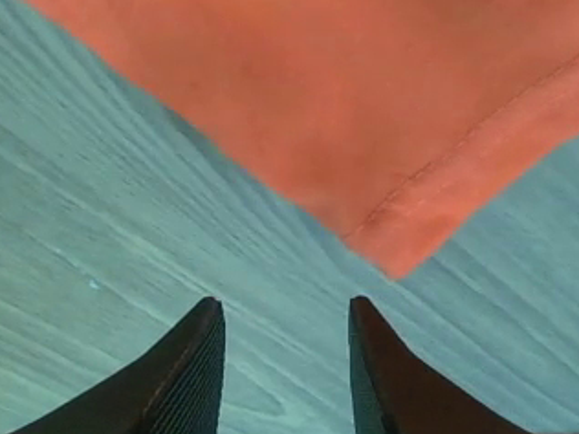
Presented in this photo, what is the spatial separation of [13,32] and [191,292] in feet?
0.27

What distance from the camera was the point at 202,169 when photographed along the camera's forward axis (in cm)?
16.8

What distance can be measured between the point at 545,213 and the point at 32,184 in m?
0.12

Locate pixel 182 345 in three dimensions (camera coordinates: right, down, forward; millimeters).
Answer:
(-17, 21, 117)

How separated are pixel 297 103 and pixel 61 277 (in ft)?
0.28

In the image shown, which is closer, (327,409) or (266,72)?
(266,72)

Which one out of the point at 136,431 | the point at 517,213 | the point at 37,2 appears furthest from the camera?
the point at 517,213

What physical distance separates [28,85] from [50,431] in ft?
0.30

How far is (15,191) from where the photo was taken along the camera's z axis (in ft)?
0.57

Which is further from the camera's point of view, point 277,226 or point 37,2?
point 277,226

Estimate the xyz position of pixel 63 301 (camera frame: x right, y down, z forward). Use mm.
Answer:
(-62, 23, 202)

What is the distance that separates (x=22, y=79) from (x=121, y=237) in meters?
0.05

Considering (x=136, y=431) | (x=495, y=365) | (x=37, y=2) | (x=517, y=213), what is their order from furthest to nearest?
(x=495, y=365) > (x=517, y=213) > (x=37, y=2) > (x=136, y=431)

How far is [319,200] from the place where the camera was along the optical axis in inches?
6.83

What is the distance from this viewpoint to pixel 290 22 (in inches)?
5.54

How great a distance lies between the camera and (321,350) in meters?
0.22

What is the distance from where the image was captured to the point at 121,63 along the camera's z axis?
5.82 inches

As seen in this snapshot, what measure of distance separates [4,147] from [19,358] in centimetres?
8.4

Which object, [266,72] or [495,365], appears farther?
[495,365]

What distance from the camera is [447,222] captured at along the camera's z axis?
17.8 centimetres

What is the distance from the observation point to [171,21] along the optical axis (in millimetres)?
141

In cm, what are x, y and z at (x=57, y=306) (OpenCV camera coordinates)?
(-6.4, 2.5, 20.3)

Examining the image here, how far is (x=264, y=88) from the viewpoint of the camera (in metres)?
0.15
